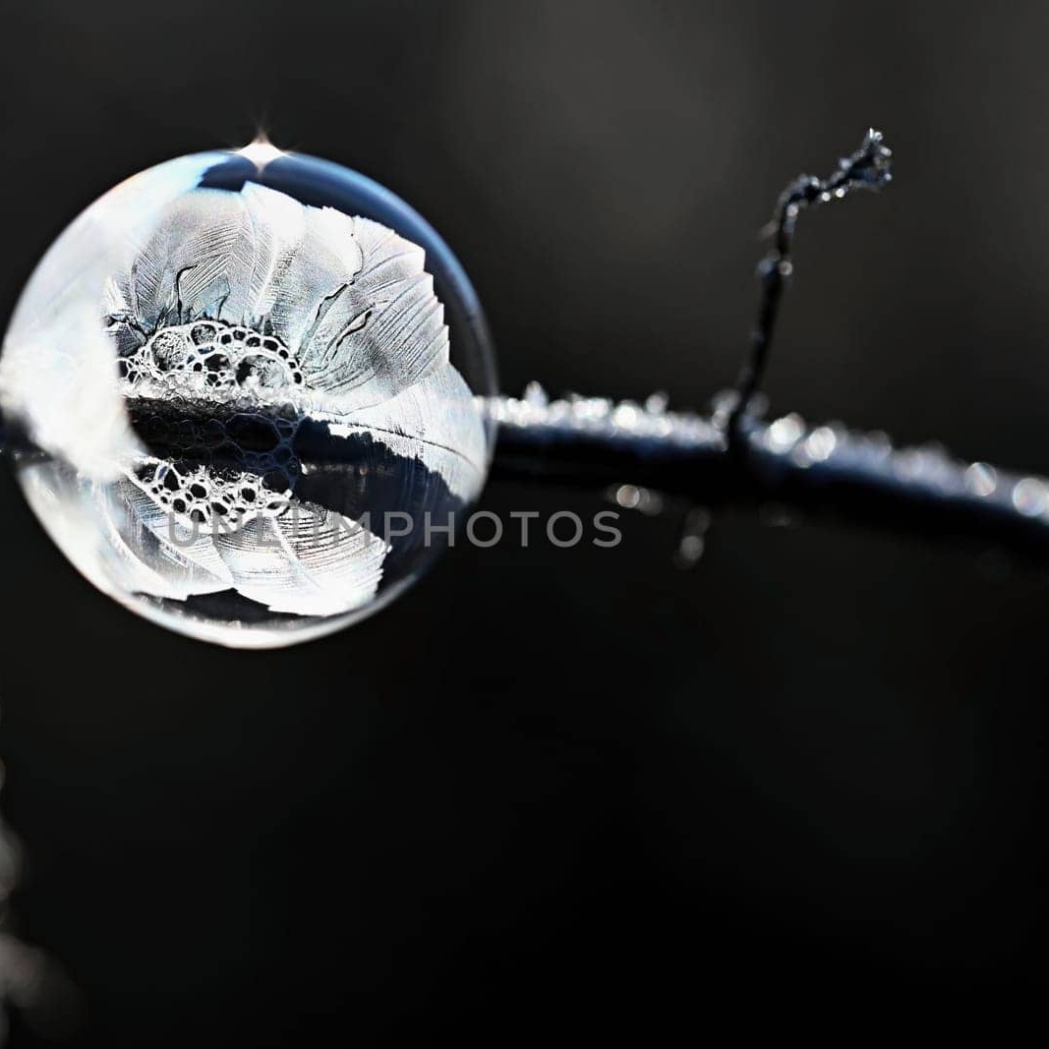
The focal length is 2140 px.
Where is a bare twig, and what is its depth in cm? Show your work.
Location: (782, 264)
Edge pixels: (728, 440), (870, 129)
Apparent size = sqrt((870 - 728)^2 + (440 - 129)^2) = 342 px
Real size: about 2.1 cm
Depth = focal length * real size / apparent size = 2140 * 2.1 / 342 = 13.1 cm
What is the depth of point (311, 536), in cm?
13.6
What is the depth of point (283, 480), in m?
0.134
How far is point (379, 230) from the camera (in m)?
0.140
